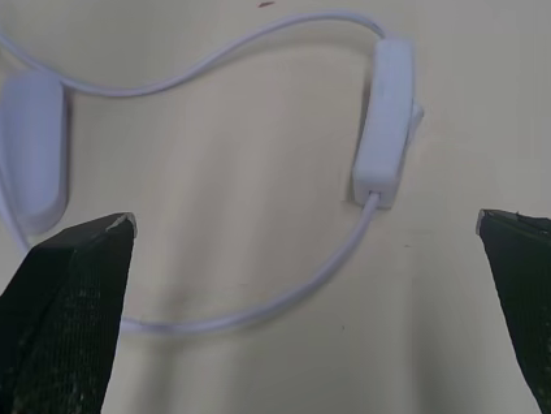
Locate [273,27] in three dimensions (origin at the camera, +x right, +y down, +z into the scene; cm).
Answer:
(-0.1, -7.9, 22.2)

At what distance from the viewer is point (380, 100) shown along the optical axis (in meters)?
0.172

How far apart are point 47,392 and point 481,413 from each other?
12.6 centimetres

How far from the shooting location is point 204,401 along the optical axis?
0.534 ft

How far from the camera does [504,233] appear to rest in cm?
9.5

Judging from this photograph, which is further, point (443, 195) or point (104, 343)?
point (443, 195)

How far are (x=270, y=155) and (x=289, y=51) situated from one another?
0.166ft

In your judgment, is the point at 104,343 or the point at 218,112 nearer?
the point at 104,343

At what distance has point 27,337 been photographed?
0.062 meters

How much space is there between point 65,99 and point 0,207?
0.204 ft

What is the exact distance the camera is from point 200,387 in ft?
0.540

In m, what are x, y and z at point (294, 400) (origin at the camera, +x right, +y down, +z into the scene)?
(0.006, 0.059, 0.159)

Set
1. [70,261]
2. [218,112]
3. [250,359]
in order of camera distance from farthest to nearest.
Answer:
[218,112], [250,359], [70,261]

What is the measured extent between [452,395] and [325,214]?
7.0 centimetres

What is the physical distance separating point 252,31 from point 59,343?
182 millimetres

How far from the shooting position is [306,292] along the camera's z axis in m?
0.172

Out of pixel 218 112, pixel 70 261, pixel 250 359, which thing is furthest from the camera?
pixel 218 112

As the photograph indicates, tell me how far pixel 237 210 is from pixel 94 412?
0.372 feet

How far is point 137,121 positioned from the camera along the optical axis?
8.42 inches

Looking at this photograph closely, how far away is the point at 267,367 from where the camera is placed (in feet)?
0.539

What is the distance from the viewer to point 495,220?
99 millimetres

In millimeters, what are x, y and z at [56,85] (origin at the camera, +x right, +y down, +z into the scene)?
(-93, -52, 214)

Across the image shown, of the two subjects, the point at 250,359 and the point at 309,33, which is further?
the point at 309,33
